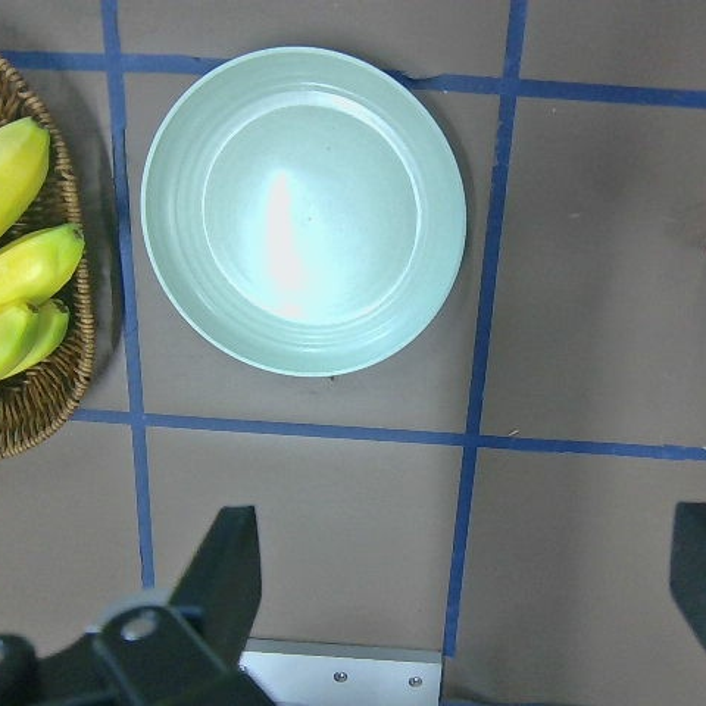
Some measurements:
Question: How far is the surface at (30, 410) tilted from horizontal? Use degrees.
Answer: 34 deg.

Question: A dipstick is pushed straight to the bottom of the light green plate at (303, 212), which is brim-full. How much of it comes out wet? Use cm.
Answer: 2.0 cm.

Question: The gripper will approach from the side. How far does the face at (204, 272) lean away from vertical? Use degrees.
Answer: 62 deg.

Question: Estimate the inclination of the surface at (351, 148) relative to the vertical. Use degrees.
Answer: 88 deg.

